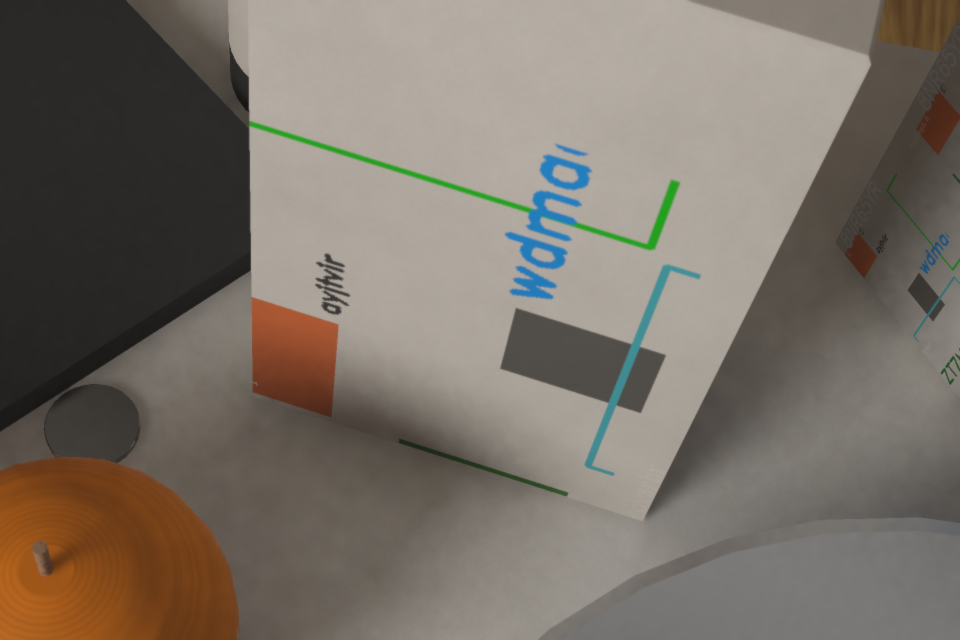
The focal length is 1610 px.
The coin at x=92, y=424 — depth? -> Around 366 mm.
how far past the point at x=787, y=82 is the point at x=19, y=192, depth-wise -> Around 148 mm deeper.
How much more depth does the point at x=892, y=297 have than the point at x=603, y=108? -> It's 149 mm deeper.
